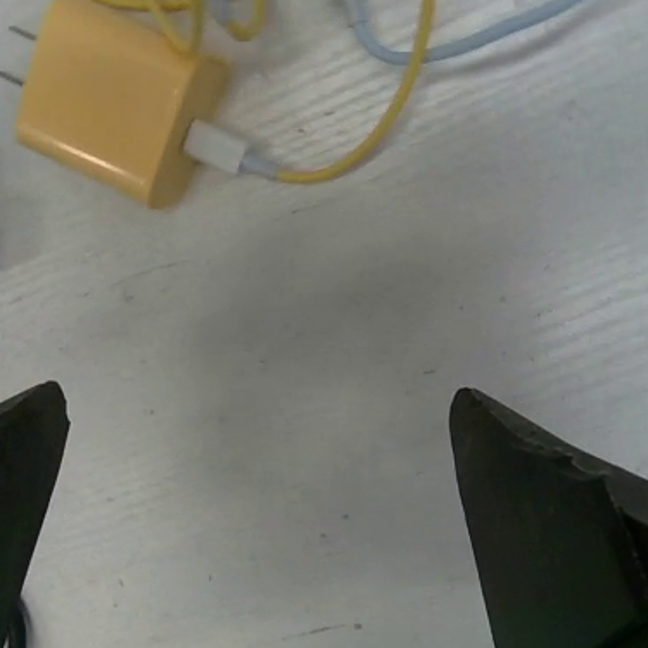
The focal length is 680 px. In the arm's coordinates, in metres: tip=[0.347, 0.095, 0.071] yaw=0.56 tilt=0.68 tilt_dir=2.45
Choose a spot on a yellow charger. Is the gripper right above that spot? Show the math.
Yellow charger: at (116, 99)
Where the gripper would land: (312, 341)
Gap right in the image: about -0.045 m
Gap up in the image: about 0.067 m
Image right, in the arm's axes = (cos(yaw), sin(yaw)) = (cos(0.56), sin(0.56)) = (0.847, 0.531)
Image up, in the arm's axes = (-sin(yaw), cos(yaw)) = (-0.531, 0.847)
Move = gap right * image right + gap up * image up = -0.045 * (0.847, 0.531) + 0.067 * (-0.531, 0.847) = (-0.074, 0.033) m
New position = tip + move = (0.347, 0.095) + (-0.074, 0.033) = (0.273, 0.128) m
Length of the move = sqrt((-0.074)^2 + 0.033^2) = 0.081 m
Lined up (within 0.02 m)? 0.081 >= 0.02, so no
